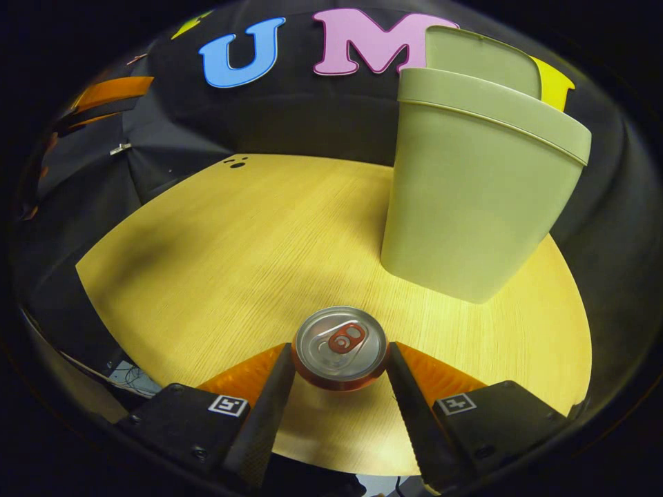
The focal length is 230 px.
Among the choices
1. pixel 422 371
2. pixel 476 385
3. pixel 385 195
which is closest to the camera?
pixel 476 385

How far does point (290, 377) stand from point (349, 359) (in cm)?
4.1

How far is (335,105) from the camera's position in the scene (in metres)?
0.483

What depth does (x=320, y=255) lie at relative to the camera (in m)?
0.327

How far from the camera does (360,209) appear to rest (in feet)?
1.404

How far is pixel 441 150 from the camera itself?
0.166 meters

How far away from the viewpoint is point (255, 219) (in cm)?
40.6

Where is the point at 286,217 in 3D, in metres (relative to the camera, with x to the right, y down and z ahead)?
(-0.085, -0.066, 0.407)

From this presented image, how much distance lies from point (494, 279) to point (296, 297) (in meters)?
0.256

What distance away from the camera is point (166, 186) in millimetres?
699

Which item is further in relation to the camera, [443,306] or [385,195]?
[385,195]

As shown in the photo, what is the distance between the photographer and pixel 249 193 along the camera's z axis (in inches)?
19.29

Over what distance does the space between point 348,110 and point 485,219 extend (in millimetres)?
509

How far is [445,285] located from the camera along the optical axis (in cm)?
26.4

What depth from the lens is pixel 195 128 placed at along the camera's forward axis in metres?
0.624

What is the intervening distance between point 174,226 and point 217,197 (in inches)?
5.53

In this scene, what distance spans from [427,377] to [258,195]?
1.646 ft

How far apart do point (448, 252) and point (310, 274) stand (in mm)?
184

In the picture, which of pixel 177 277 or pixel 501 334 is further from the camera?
pixel 177 277

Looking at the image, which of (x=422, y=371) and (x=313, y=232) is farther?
(x=313, y=232)

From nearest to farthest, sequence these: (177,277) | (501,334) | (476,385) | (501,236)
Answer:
1. (476,385)
2. (501,236)
3. (501,334)
4. (177,277)

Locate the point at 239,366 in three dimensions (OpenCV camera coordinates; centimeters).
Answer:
(-5.4, 7.6, 10.1)

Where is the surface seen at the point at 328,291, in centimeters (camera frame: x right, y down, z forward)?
(-0.4, 6.2, 27.6)
